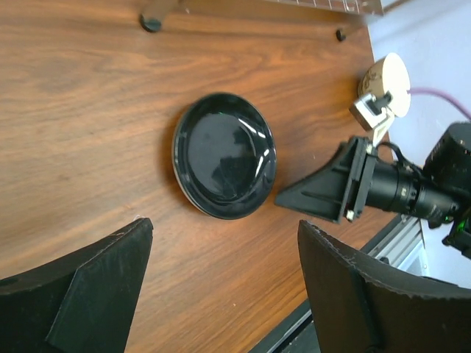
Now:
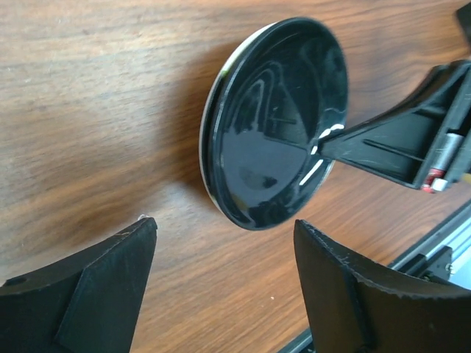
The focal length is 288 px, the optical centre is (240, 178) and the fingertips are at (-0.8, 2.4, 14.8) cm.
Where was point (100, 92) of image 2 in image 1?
[100, 165]
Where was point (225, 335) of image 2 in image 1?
[200, 337]
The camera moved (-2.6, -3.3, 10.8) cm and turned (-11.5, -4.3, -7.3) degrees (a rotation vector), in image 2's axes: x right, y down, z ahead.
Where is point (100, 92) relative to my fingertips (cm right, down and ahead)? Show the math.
Same point in image 1: (100, 165)
Lens distortion: small
With the camera's turn undone = (100, 165) rotated by (11.5, 4.3, 7.3) degrees = (128, 91)
Disparity in x = 128 - 100 = 28 px
Pixels from centre = 128 - 240 = -112 px
Depth = (focal length × move right - pixels from centre × move ahead) / disparity = (288 × (-2.6) - (-112) × 10.8) / 28 = (-748.8 - (-1209.6)) / 28 = 460.8 / 28 = 16.5 cm
Right of the camera = (x - centre x) × depth / focal length = (100 - 240) × 16.5 / 288 = -8.0 cm
Down from the camera = (y - centre y) × depth / focal length = (92 - 178) × 16.5 / 288 = -4.9 cm
Offset = (right, down, depth) - fingertips = (-8.0, -4.9, 16.5) - (-0.8, 2.4, 14.8) = (-7.2, -7.3, 1.7) cm
Between the fingers? no
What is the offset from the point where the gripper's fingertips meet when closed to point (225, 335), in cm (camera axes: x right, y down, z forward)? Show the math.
Same point in image 1: (200, 337)
Lens distortion: small
With the camera's turn undone = (200, 337) rotated by (11.5, 4.3, 7.3) degrees = (210, 263)
Disparity in y = 263 - 335 = -72 px
Pixels from centre = 263 - 178 = 85 px
Depth = (focal length × move down - pixels from centre × move ahead) / disparity = (288 × (-3.3) - 85 × 10.8) / (-72) = (-950.4 - 918) / (-72) = -1868.4 / (-72) = 26.0 cm
Right of the camera = (x - centre x) × depth / focal length = (225 - 240) × 26.0 / 288 = -1.4 cm
Down from the camera = (y - centre y) × depth / focal length = (335 - 178) × 26.0 / 288 = 14.2 cm
Offset = (right, down, depth) - fingertips = (-1.4, 14.2, 26.0) - (-0.8, 2.4, 14.8) = (-0.6, 11.8, 11.2) cm
Between the fingers? no
